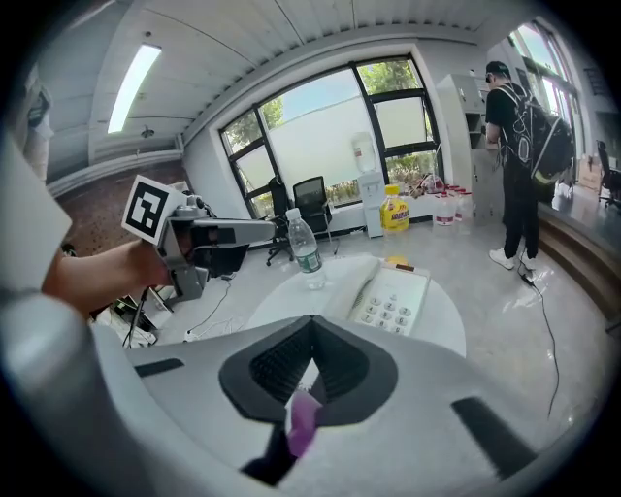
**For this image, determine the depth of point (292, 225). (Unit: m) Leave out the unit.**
0.35

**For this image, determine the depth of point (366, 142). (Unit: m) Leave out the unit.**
1.45

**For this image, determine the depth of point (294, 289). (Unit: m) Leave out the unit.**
0.44

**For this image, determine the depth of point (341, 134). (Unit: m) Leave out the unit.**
1.93

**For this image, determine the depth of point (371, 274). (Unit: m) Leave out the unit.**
0.29

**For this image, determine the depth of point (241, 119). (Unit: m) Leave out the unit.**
2.10

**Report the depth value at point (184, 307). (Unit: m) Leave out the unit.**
1.77

